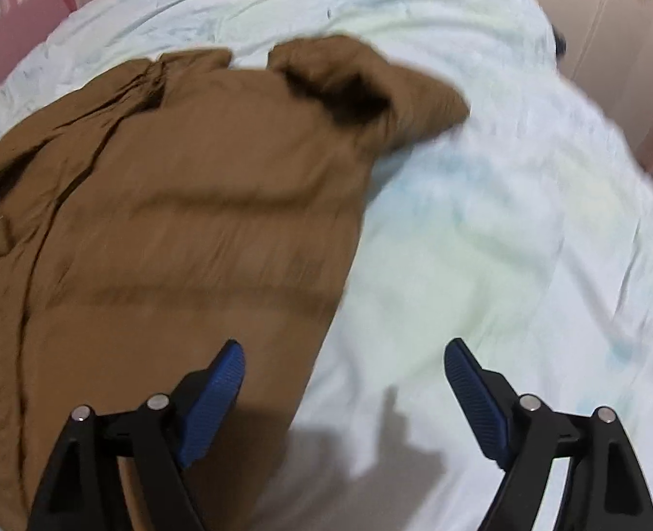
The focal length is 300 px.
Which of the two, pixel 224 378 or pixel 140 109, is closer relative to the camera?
pixel 224 378

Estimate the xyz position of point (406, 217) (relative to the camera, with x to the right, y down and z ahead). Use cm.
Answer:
(6.9, -4.2, 25.4)

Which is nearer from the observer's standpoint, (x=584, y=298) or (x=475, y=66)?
(x=584, y=298)

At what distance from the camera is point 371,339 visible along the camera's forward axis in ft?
0.646

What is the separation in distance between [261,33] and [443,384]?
0.672 meters

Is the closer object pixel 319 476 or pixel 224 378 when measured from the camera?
pixel 224 378

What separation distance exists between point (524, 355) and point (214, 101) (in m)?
0.322

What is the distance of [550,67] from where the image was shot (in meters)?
0.503

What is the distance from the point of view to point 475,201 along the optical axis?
261mm

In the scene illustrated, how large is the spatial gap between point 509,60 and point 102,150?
2.464 feet

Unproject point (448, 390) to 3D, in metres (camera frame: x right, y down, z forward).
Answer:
(0.078, 0.081, 0.172)

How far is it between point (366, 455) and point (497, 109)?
1.516 ft

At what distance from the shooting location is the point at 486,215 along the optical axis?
9.95 inches

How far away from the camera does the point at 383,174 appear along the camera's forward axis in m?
0.283

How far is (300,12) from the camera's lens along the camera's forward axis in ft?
1.643

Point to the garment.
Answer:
(160,213)

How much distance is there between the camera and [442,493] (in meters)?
0.133

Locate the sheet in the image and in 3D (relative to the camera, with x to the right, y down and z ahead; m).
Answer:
(512, 232), at (0.171, -0.030, 0.241)

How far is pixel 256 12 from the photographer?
1.642 ft
